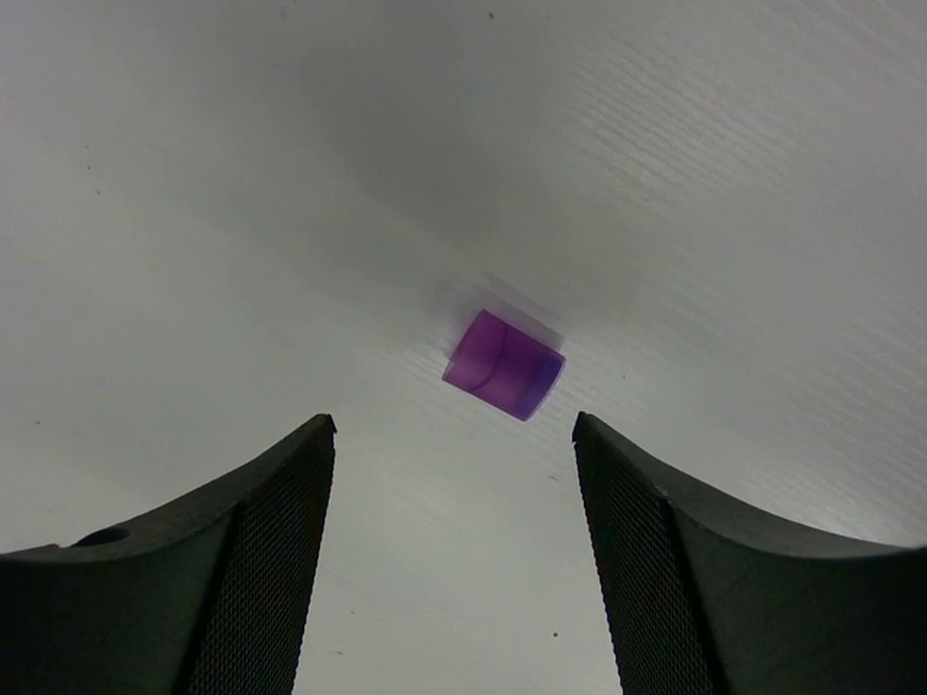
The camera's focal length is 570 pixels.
If you want to line up with the stubby purple pen cap, is it a left or a right move?
right
